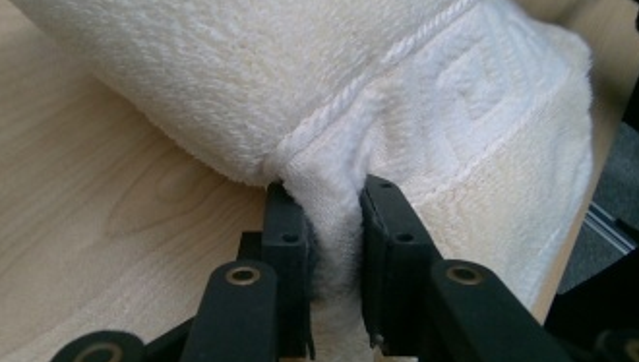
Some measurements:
(1) Camera distance of pixel (599, 70)?
(1) 58.4 cm
(2) 27.8 cm
(3) 13.2 cm
Solution: 2
(2) Determine whether pixel (347, 256) is positioned farther from the camera than pixel (47, 211).
(1) No
(2) Yes
Solution: 1
(3) closest to cam between pixel (97, 35) and pixel (479, 237)?
(1) pixel (479, 237)
(2) pixel (97, 35)
Solution: 2
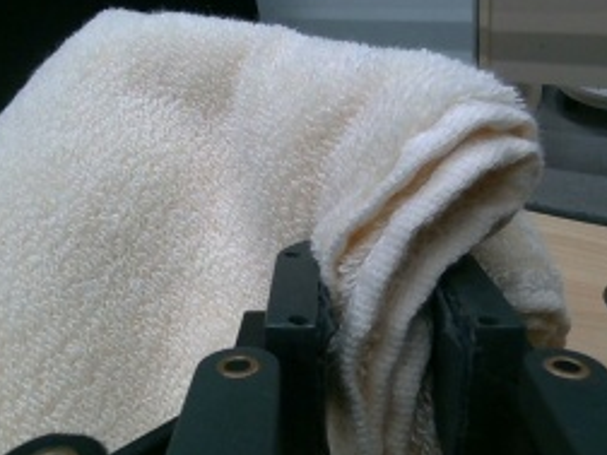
(4) Camera distance of pixel (425, 357)?
(1) 13.1 cm
(2) 5.6 cm
(3) 8.5 cm
(4) 3.7 cm
Solution: 3
(5) Determine whether pixel (427, 27) is positioned farther from the camera than pixel (528, 253).
(1) No
(2) Yes
Solution: 2
(6) closest to cam between pixel (494, 186) and pixel (80, 266)?
(1) pixel (494, 186)
(2) pixel (80, 266)
Solution: 1
